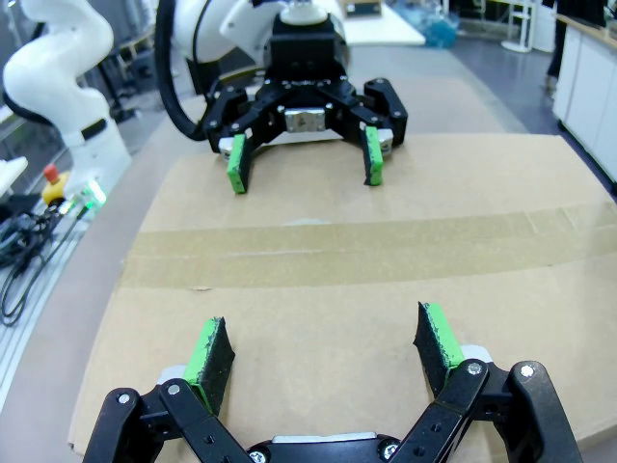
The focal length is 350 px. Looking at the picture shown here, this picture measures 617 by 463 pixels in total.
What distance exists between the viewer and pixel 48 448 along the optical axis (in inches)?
8.04

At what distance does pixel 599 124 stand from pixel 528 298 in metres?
2.581

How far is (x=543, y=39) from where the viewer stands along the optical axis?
12.062ft

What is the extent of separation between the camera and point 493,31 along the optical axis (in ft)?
14.101

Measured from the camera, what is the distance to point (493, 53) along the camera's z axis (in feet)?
11.696

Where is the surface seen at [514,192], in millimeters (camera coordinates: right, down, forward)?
(128, -30, 192)

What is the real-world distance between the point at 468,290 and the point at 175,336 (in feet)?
0.444

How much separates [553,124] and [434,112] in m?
2.550

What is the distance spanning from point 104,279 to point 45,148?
10.212ft

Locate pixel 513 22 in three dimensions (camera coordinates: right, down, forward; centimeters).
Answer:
(313.8, -333.7, 399.4)

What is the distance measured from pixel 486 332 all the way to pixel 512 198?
9.9cm

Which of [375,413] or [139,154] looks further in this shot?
[139,154]

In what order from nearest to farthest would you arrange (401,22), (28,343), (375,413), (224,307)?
1. (375,413)
2. (224,307)
3. (28,343)
4. (401,22)

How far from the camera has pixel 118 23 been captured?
143.56 inches

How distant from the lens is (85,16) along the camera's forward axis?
0.439 metres

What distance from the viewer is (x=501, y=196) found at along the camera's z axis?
191 millimetres

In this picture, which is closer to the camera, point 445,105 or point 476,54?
point 445,105

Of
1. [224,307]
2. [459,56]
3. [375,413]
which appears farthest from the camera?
[459,56]

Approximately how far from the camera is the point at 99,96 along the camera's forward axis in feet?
1.752

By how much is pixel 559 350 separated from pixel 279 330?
12.5cm

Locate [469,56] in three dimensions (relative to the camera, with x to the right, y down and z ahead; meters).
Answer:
(1.871, -2.147, 3.419)

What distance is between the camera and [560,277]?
145 mm
